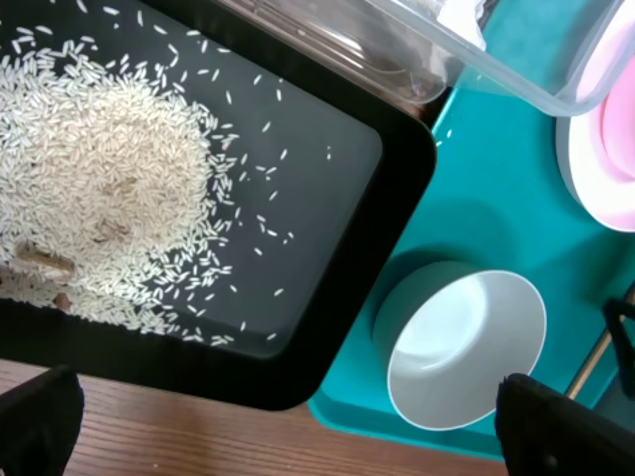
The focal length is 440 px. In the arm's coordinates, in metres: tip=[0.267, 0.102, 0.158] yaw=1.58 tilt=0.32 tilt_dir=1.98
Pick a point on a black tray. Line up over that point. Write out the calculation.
Black tray: pixel (345, 202)
Going straight down, the gripper lands at: (203, 202)
Gap right in the image ≈ 0.088 m
Gap up in the image ≈ -0.006 m
Image right, in the arm's axes = (cos(yaw), sin(yaw)) = (cos(1.58), sin(1.58)) = (-0.009, 1.000)
Image up, in the arm's axes = (-sin(yaw), cos(yaw)) = (-1.000, -0.009)
Move = gap right · image right + gap up · image up = 0.088 · (-0.009, 1.000) + (-0.006) · (-1.000, -0.009) = (0.005, 0.088) m
Target = tip + move = (0.267, 0.102) + (0.005, 0.088) = (0.272, 0.190) m
Length of the move = √(0.005² + 0.088²) = 0.088 m
Lined up before the move (within 0.02 m)? 0.088 ≥ 0.02, so no
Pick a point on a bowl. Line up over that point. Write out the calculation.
Bowl: pixel (460, 317)
Going straight down, the gripper lands at: (203, 202)
Gap right in the image ≈ 0.186 m
Gap up in the image ≈ -0.101 m
Image right, in the arm's axes = (cos(yaw), sin(yaw)) = (cos(1.58), sin(1.58)) = (-0.009, 1.000)
Image up, in the arm's axes = (-sin(yaw), cos(yaw)) = (-1.000, -0.009)
Move = gap right · image right + gap up · image up = 0.186 · (-0.009, 1.000) + (-0.101) · (-1.000, -0.009) = (0.099, 0.187) m
Target = tip + move = (0.267, 0.102) + (0.099, 0.187) = (0.366, 0.289) m
Length of the move = √(0.099² + 0.187²) = 0.212 m
Lined up before the move (within 0.02 m)? 0.212 ≥ 0.02, so no
